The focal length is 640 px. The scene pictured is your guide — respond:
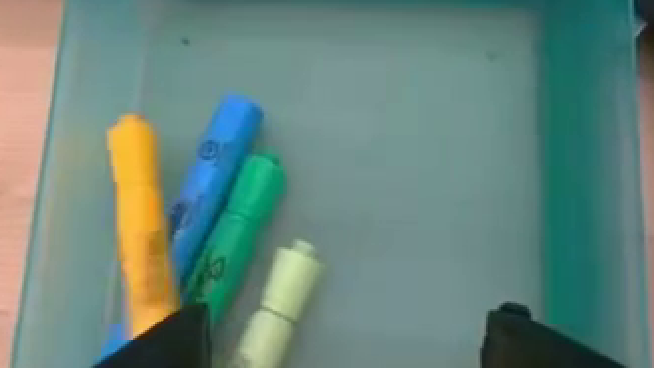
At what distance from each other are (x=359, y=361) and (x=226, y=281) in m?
0.06

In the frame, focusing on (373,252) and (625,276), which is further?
(373,252)

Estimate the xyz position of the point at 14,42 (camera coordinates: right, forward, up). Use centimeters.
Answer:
(-13.4, 26.9, 6.0)

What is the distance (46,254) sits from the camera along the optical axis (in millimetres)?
212

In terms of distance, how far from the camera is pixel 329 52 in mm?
266

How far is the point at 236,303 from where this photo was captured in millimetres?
234

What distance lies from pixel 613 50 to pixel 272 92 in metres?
0.12

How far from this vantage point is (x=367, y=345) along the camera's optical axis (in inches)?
9.11

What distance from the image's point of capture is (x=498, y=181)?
24.9cm

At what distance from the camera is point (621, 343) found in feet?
0.63

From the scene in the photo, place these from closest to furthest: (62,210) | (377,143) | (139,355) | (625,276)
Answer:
1. (139,355)
2. (625,276)
3. (62,210)
4. (377,143)

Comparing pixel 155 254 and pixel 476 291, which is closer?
pixel 155 254

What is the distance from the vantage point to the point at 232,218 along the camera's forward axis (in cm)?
23.0

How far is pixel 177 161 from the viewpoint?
0.25 meters

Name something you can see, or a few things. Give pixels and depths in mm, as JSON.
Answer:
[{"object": "teal tray", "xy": [559, 179], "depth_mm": 235}, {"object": "green marker", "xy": [234, 236], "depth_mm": 228}, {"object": "pale yellow-green marker", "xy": [258, 357], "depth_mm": 219}, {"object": "orange marker", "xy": [137, 220], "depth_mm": 207}, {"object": "blue marker", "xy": [217, 159], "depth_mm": 234}]

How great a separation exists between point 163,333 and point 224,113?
6.28 inches

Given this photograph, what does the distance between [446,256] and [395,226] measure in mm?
22

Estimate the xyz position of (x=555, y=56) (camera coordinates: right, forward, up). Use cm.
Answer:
(8.5, 24.9, 4.7)
